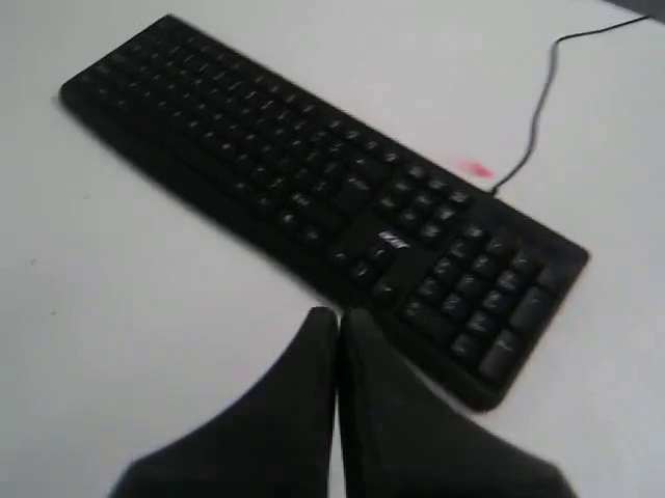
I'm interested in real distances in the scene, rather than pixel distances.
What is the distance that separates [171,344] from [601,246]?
0.32 m

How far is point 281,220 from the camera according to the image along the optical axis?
14.85 inches

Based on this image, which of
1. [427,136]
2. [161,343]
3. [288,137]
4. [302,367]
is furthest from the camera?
[427,136]

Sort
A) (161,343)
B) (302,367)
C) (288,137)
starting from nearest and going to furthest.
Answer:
(302,367)
(161,343)
(288,137)

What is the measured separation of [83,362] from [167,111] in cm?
21.2

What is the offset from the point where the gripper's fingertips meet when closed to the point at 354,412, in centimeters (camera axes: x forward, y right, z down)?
(-4.4, 0.2, -0.6)

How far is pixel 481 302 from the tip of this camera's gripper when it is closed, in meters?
0.24

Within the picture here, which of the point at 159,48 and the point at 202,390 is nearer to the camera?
the point at 202,390

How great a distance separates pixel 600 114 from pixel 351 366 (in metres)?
0.46

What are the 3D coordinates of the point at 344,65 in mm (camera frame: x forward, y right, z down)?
(500, 12, -158)

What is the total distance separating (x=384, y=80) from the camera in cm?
48.9

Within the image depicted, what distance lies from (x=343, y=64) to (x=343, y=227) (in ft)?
0.67

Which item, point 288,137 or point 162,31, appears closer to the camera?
point 288,137

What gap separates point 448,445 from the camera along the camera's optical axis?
0.202ft

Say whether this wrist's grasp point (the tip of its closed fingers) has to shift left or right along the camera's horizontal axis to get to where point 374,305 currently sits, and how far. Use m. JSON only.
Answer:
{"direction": "right", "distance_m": 0.027}

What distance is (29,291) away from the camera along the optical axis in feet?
1.21

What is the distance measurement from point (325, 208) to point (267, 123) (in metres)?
0.10

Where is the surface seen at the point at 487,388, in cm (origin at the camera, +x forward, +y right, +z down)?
(31.3, 9.5, 9.8)

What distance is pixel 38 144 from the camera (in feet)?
1.45

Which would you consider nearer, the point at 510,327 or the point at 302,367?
the point at 302,367

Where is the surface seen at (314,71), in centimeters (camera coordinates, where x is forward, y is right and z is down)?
(49.6, -1.7, -15.2)

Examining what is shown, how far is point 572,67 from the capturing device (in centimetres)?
49.8

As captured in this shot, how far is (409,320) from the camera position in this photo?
335 mm

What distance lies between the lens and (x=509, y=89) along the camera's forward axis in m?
0.48

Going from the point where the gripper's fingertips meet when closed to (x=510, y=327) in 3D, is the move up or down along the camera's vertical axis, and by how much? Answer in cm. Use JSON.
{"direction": "down", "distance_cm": 3.0}

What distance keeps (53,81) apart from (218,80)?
0.16m

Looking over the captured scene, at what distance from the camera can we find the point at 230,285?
37.0 cm
